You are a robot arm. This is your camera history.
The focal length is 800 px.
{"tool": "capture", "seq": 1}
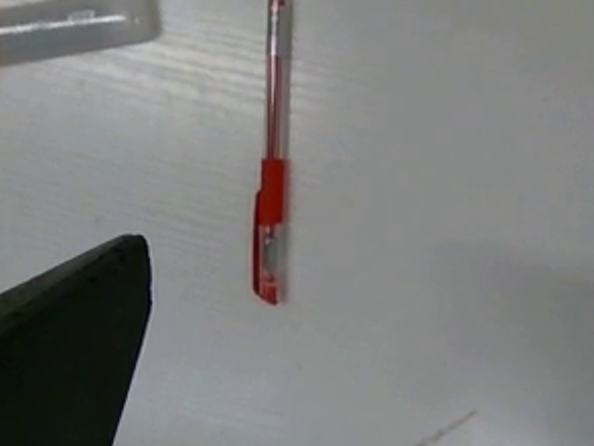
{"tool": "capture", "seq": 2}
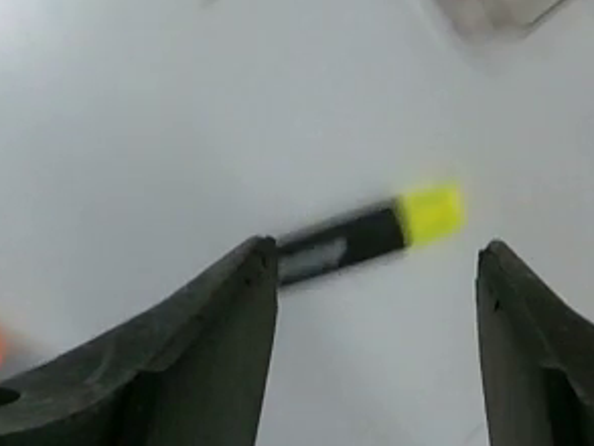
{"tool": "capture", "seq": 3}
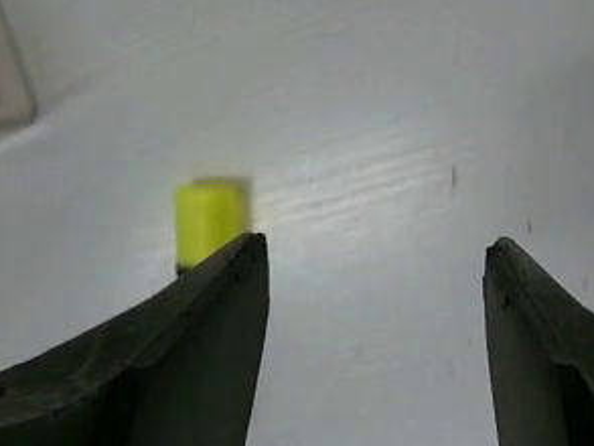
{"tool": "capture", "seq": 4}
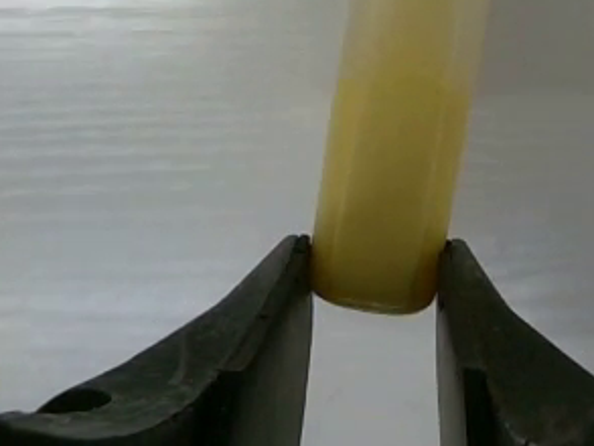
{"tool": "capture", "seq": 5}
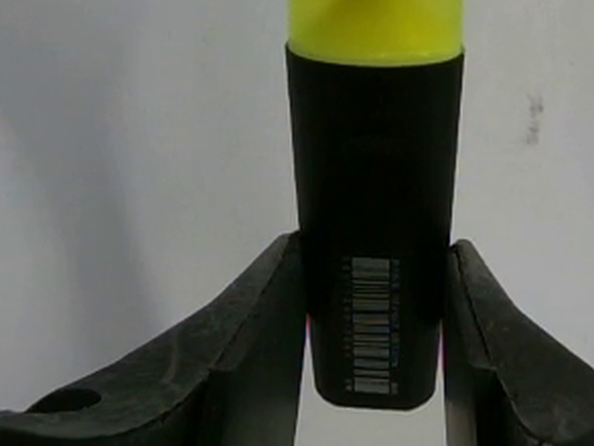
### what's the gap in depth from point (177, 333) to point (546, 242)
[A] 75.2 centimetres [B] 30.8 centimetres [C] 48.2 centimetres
B

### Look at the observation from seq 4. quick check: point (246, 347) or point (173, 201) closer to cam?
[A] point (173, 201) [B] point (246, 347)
B

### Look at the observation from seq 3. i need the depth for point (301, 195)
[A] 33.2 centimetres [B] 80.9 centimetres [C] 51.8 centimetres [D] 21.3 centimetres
A

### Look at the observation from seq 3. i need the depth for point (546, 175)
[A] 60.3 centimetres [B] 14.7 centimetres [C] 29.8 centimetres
C

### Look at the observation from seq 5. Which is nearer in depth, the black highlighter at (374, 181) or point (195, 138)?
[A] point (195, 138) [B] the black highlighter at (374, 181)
B

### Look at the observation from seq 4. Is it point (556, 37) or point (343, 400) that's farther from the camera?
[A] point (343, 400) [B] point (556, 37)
A

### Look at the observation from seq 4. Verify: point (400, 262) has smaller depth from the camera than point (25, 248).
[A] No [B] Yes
B

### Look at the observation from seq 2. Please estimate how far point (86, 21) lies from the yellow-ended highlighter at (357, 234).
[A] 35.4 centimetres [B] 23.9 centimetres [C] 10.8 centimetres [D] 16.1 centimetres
D

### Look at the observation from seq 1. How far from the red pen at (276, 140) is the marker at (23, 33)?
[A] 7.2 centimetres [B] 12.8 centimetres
B

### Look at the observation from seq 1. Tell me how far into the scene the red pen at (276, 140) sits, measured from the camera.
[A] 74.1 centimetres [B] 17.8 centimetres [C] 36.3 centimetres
C

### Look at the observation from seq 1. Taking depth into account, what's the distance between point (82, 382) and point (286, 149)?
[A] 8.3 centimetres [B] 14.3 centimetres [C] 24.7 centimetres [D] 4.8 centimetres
C

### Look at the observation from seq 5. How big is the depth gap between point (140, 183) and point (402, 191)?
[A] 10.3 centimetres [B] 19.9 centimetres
B

